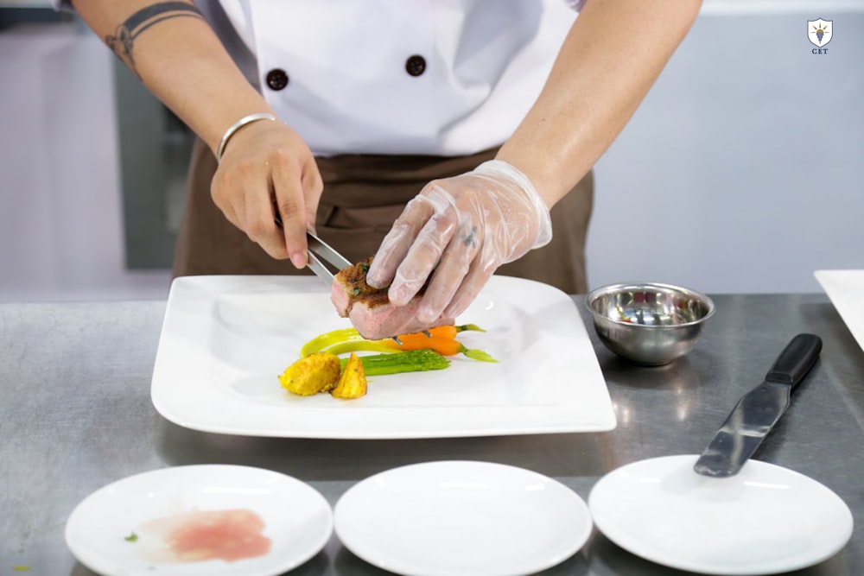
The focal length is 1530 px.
Let's figure out how wide the stainless steel bowl @ (649, 319) is. In cm, please. Answer: 8.1 cm.
From where this photo was taken, how far away is the sliced meat @ (375, 306), in cm? Answer: 102.4 cm.
Camera distance of the baby carrot @ (436, 345), in cm? Answer: 107.8 cm.
Tell me how far into the scene the stainless steel bowl @ (649, 319) sits, measured from the camera. In cm, please. Answer: 111.3 cm.
